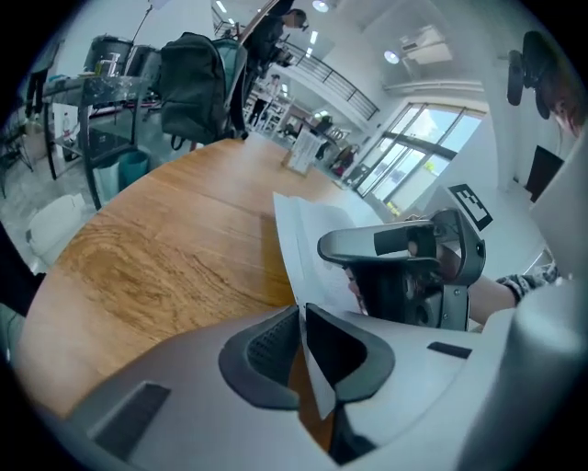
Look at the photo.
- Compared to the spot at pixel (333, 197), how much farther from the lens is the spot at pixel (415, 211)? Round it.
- 1.9 metres.
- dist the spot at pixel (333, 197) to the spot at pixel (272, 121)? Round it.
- 5.5 metres.
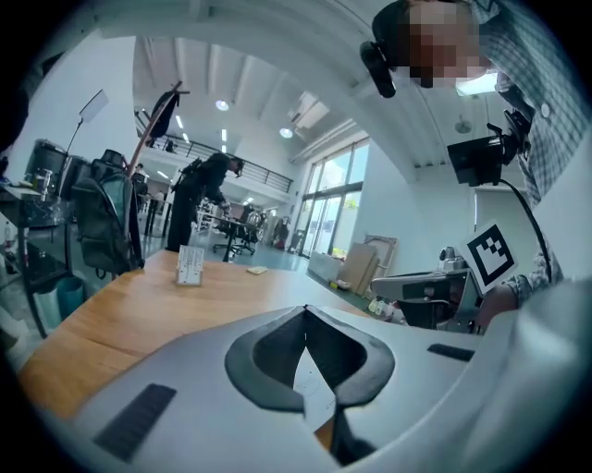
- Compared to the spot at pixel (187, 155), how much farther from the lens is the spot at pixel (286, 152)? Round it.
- 1.6 metres.
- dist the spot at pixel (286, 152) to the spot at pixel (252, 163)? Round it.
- 1.6 metres.
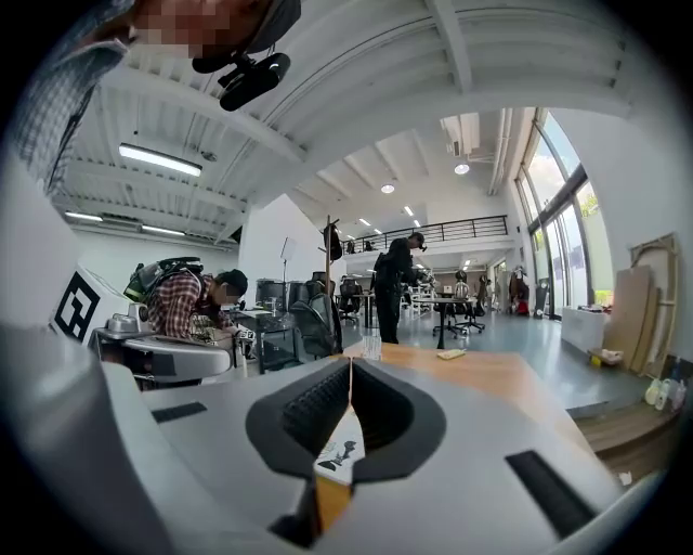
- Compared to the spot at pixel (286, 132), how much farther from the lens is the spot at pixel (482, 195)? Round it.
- 2.9 metres.
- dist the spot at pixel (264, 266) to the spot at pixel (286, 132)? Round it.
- 2.4 metres.
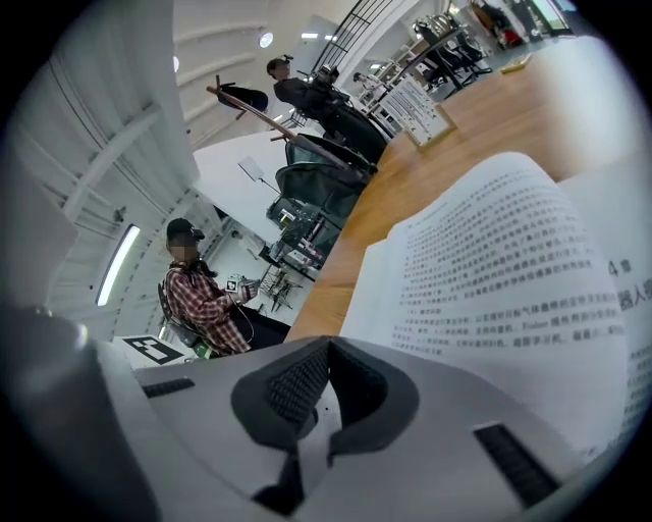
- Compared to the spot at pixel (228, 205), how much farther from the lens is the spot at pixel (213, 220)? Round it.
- 1.1 metres.
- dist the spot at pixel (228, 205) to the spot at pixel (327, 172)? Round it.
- 2.7 metres.
